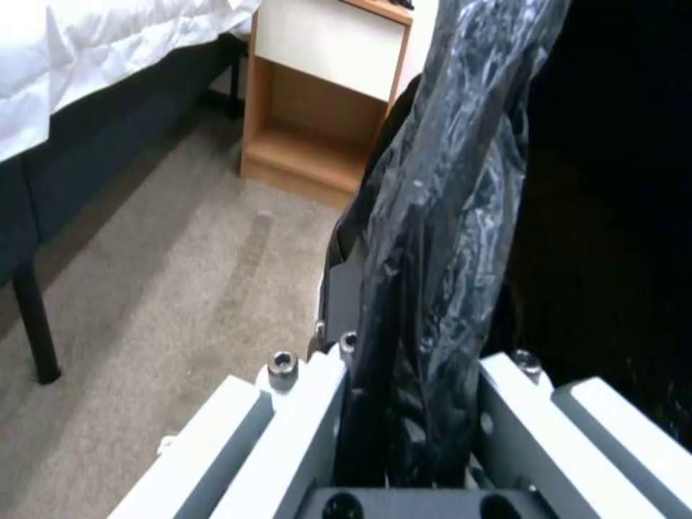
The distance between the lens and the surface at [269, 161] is 105.5cm.
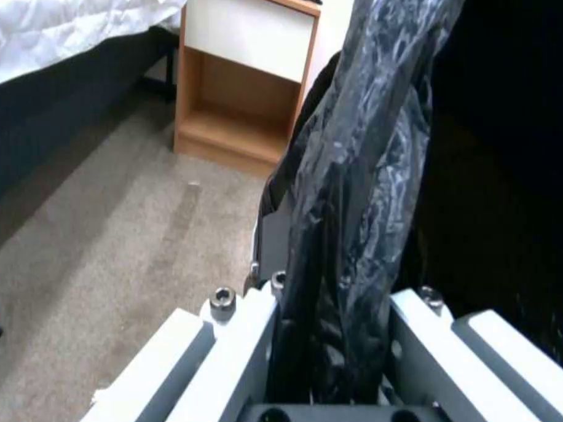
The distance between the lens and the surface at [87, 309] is 57.1cm.
